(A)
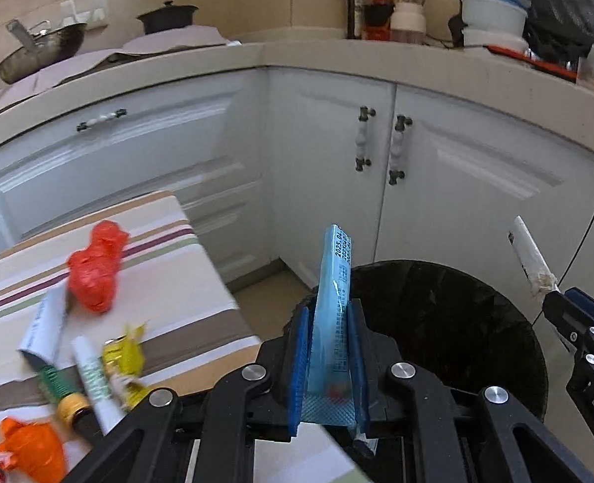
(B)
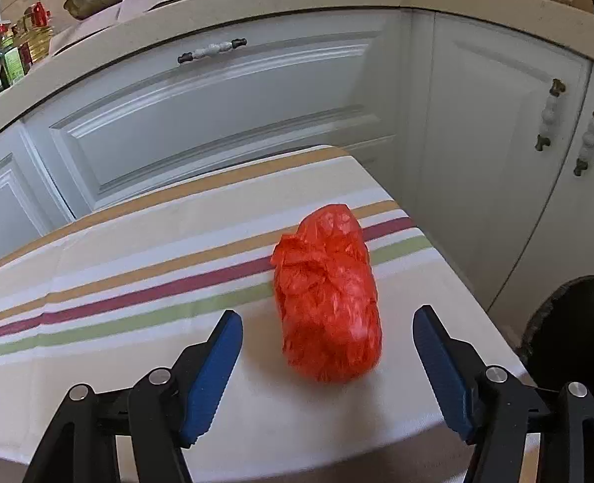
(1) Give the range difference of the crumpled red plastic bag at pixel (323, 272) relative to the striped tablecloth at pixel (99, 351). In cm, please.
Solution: -3.4
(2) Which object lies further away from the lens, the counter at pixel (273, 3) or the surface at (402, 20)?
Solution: surface at (402, 20)
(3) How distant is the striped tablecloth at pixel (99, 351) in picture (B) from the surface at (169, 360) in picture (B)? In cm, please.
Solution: 5.7
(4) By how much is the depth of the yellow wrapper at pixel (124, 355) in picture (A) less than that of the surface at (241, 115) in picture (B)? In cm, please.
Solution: 38.4
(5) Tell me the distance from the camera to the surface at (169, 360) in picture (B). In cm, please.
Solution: 15.0
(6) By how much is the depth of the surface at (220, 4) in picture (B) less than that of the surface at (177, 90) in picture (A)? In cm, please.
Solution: 21.7
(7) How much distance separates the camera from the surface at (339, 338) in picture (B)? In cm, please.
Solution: 10.8
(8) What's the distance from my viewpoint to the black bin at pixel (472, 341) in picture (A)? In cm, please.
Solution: 32.9
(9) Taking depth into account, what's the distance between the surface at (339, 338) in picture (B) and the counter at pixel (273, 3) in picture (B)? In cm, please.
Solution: 53.0
